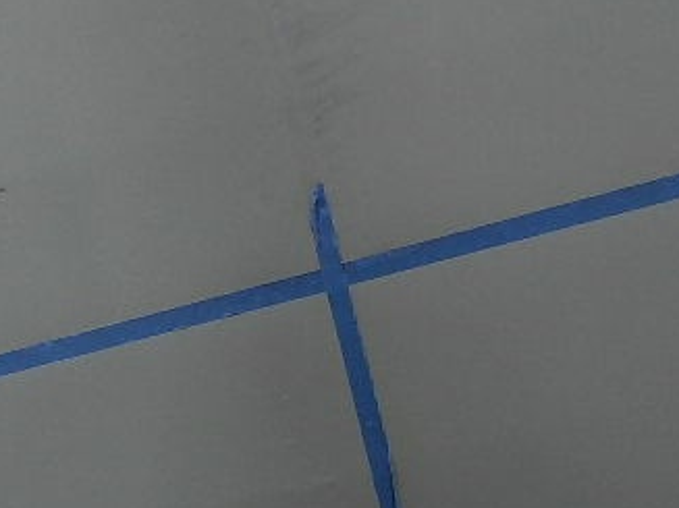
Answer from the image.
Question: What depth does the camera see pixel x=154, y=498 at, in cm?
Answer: Approximately 41.7cm

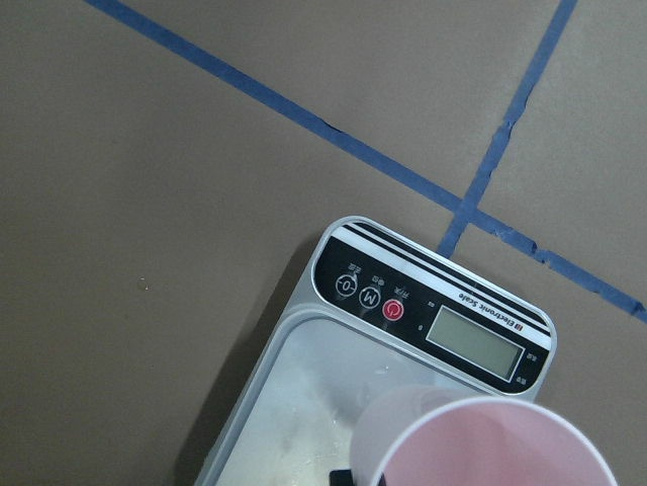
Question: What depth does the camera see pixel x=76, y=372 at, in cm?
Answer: Approximately 25.8cm

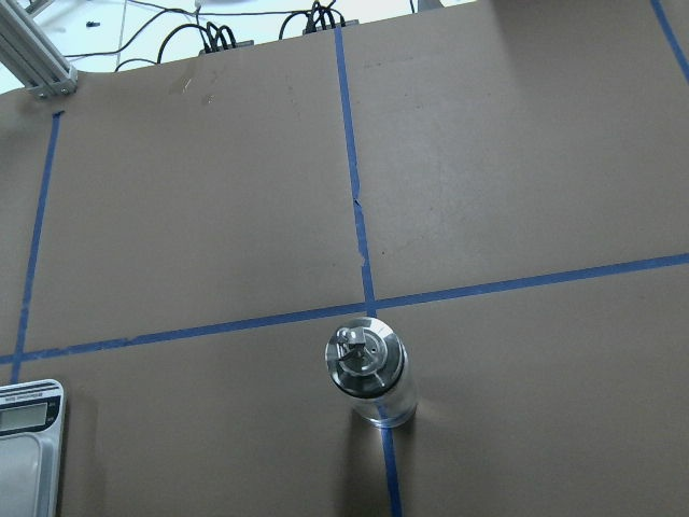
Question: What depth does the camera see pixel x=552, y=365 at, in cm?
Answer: Approximately 46.8cm

